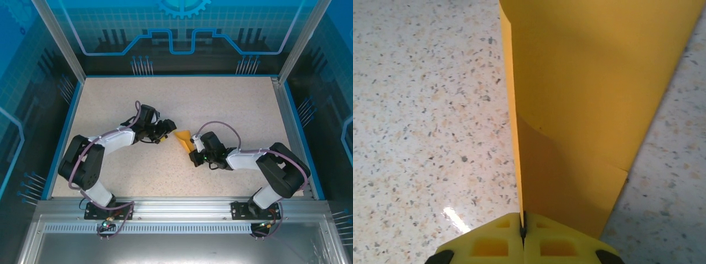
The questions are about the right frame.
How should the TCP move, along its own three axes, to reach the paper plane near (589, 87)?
32 millimeters right / 47 millimeters up / 42 millimeters forward
